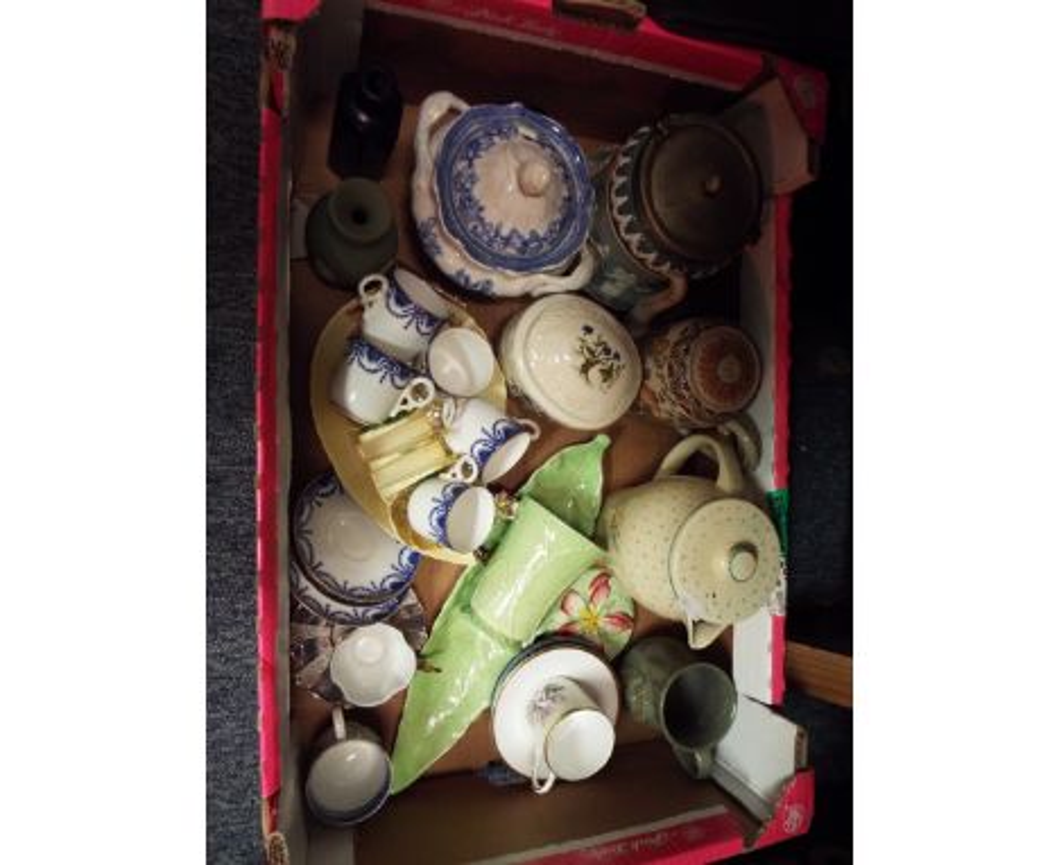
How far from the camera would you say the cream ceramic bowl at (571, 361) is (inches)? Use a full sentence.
The cream ceramic bowl at (571, 361) sits 29 in from the camera.
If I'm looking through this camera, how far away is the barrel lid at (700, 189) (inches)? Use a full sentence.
In camera coordinates, the barrel lid at (700, 189) has a depth of 28 in.
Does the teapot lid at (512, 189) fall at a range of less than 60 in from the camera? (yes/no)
Yes.
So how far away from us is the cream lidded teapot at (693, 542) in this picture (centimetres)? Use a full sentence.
The distance between the lens and the cream lidded teapot at (693, 542) is 68 cm.
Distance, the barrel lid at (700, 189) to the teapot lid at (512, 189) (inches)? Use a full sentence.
The straight-line distance between the barrel lid at (700, 189) and the teapot lid at (512, 189) is 5 in.
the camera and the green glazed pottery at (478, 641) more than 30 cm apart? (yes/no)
Yes.
